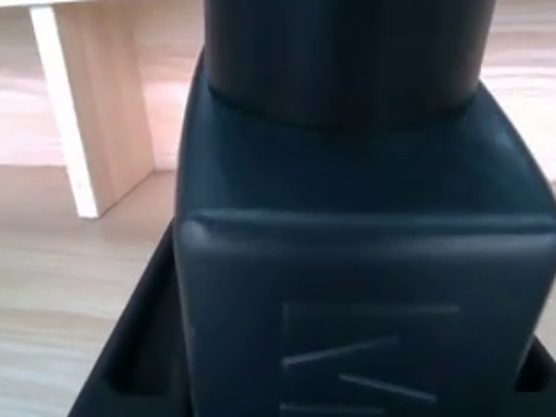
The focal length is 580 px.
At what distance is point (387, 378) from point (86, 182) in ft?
1.386

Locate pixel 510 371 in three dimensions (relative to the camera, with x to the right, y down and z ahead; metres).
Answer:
(0.025, 0.018, 0.063)

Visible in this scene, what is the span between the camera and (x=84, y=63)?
440mm

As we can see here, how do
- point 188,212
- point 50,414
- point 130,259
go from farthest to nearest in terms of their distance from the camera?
point 130,259 > point 50,414 > point 188,212

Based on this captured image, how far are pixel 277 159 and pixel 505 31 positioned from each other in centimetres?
41.4

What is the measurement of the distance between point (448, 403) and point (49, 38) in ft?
1.356

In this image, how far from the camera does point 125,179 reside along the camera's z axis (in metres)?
0.501

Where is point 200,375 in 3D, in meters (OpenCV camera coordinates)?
(-0.009, 0.019, 0.063)

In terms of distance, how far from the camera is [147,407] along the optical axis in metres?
0.075

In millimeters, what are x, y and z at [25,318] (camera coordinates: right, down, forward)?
(-156, 68, 351)

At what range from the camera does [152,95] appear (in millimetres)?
526

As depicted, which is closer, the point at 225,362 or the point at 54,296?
the point at 225,362

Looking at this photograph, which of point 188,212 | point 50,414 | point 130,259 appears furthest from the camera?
point 130,259

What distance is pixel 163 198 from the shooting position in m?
0.490

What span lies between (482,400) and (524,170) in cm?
2.6

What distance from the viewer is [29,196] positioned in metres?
0.508

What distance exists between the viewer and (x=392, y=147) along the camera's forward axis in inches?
2.47

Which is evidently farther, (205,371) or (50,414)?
(50,414)

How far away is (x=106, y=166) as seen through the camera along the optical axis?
1.554 ft

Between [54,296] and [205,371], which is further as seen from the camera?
[54,296]

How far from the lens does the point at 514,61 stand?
1.399 feet

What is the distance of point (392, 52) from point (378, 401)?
38mm

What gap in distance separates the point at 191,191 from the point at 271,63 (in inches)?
0.64
